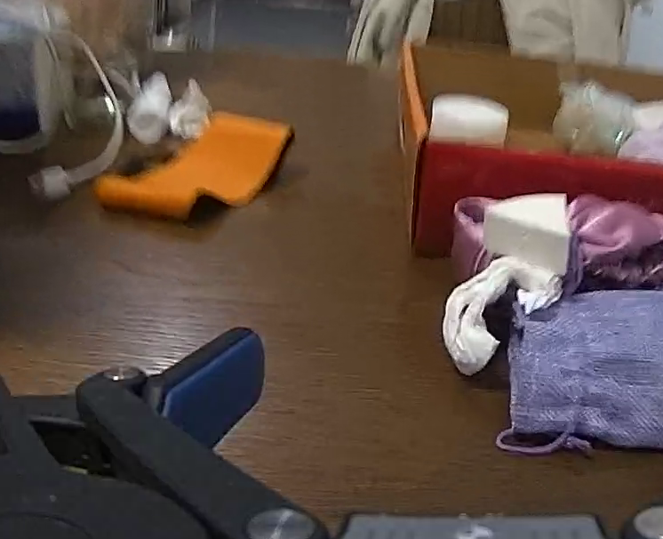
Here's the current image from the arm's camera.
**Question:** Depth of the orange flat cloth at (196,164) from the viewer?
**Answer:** 42.8 cm

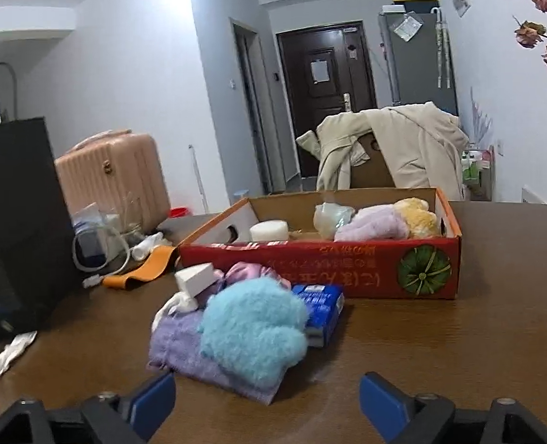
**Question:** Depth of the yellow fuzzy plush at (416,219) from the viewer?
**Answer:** 45.1 cm

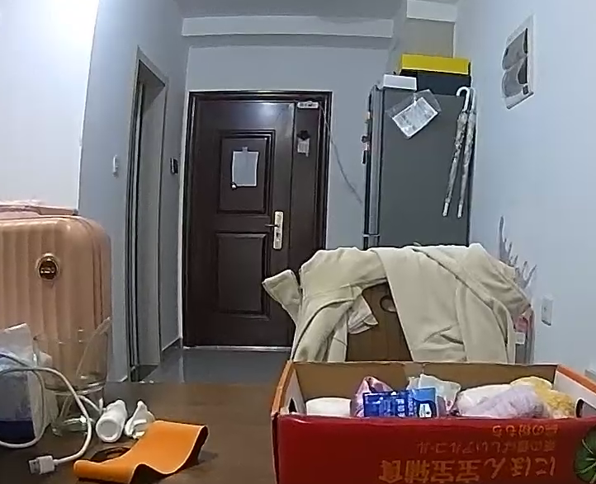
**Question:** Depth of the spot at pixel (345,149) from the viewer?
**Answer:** 498.4 cm

